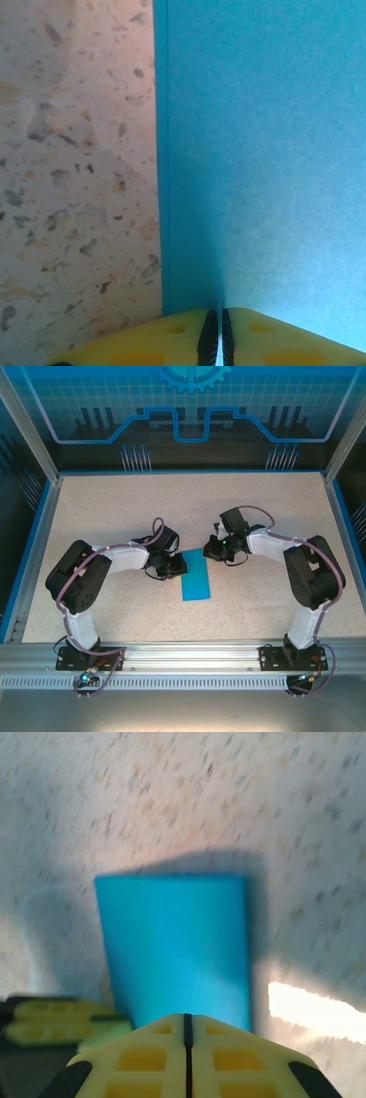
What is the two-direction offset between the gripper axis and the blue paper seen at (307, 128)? 0.8 in right and 1.8 in up.
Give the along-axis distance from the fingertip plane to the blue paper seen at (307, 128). 0.6 in.
